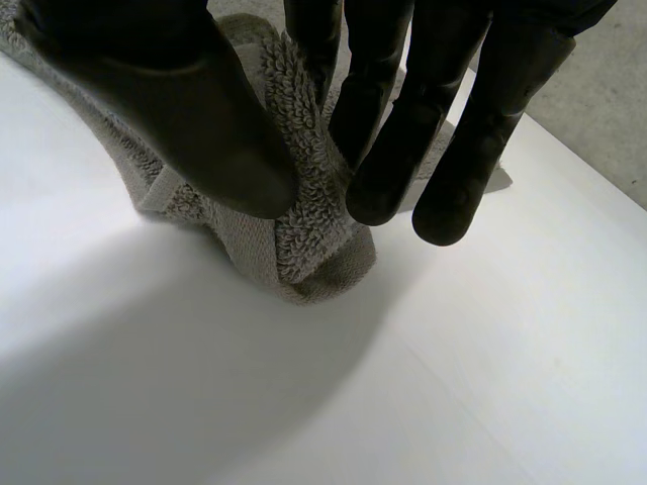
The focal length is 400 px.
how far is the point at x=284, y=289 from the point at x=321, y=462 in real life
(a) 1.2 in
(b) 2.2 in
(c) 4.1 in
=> b
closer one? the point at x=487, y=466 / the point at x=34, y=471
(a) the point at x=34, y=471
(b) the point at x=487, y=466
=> a
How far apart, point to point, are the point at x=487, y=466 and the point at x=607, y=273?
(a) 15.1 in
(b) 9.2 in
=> b
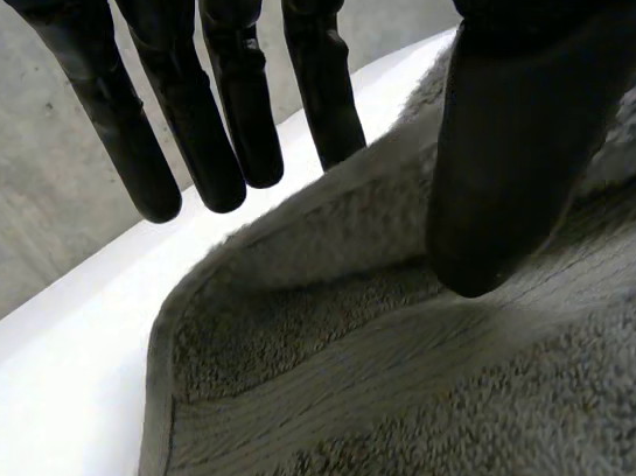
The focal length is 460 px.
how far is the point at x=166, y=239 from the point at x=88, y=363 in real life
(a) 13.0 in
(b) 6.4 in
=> b
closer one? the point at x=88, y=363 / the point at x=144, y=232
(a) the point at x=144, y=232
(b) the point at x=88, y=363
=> b
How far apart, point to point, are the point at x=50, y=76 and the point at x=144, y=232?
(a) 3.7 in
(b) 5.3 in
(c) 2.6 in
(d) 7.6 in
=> d
